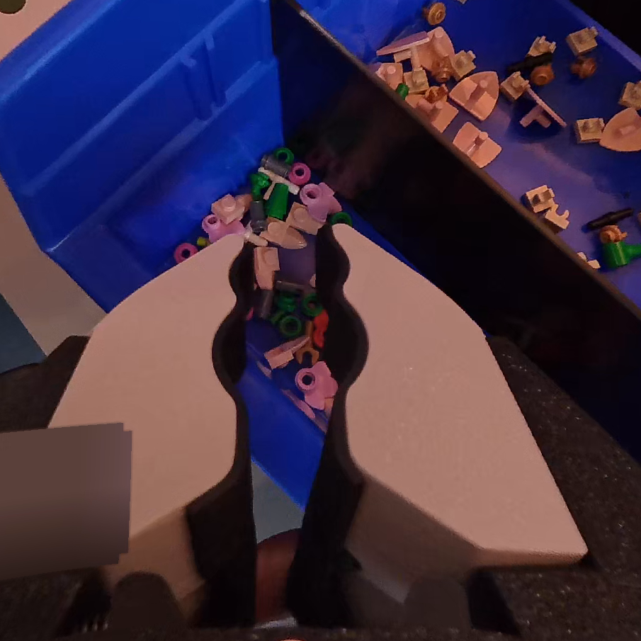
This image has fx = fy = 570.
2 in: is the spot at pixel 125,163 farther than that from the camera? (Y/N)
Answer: Y
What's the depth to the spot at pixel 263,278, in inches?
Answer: 7.4 in
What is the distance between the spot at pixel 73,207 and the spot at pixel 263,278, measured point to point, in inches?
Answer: 2.7 in
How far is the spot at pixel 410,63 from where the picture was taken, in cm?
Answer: 20.7 cm
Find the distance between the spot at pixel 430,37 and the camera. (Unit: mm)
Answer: 197 mm
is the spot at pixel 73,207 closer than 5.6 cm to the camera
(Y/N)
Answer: N
